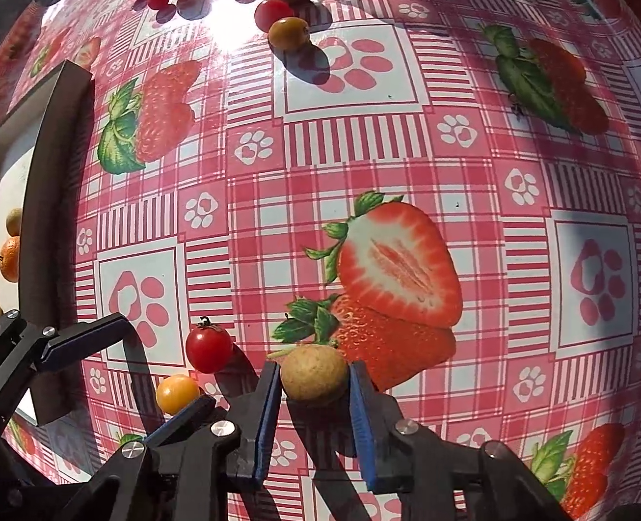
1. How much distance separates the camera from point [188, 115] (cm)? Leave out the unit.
14.6
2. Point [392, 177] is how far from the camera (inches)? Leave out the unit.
5.0
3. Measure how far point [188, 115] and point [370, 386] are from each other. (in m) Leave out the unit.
0.164
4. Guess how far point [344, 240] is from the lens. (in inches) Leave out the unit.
5.1
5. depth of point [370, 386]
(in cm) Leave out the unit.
9.6
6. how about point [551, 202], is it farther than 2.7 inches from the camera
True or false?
True.
